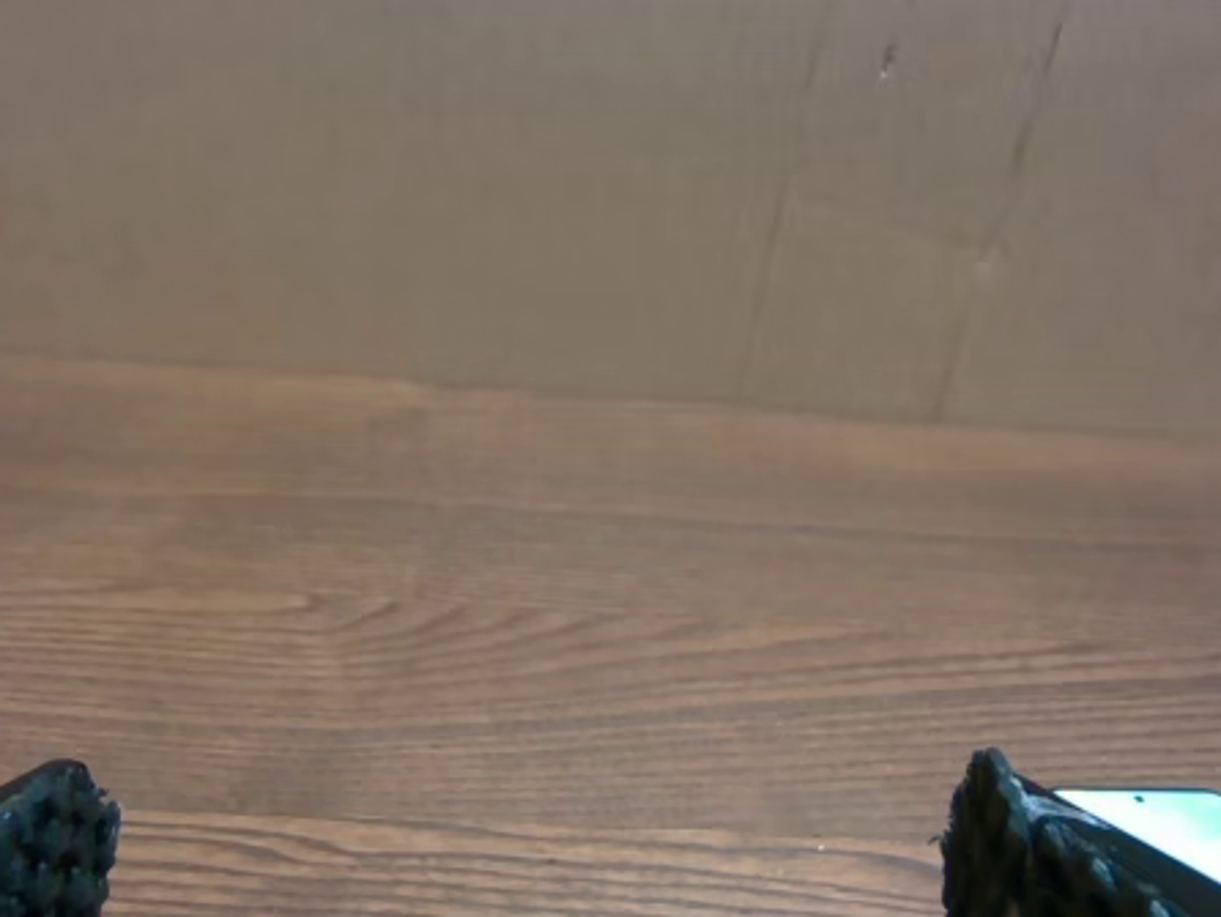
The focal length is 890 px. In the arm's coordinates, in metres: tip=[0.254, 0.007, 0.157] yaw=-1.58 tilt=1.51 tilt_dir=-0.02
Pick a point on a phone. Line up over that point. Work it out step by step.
Phone: pixel (1197, 825)
Going straight down, the gripper lands: below the picture
Error right in the picture ≈ 0.252 m
Error up in the picture ≈ 0.148 m
Picture right, in the arm's axes = (cos(yaw), sin(yaw)) = (cos(-1.58), sin(-1.58)) = (-0.009, -1.000)
Picture up, in the arm's axes = (-sin(yaw), cos(yaw)) = (1.000, -0.009)
Move = error right × picture right + error up × picture up = 0.252 × (-0.009, -1.000) + 0.148 × (1.000, -0.009) = (0.146, -0.253) m
Goal = tip + move = (0.254, 0.007) + (0.146, -0.253) = (0.400, -0.246) m
Length of the move = √(0.146² + (-0.253)²) = 0.292 m
Lined up to begin with (within 0.02 m)? 0.292 ≥ 0.02, so no
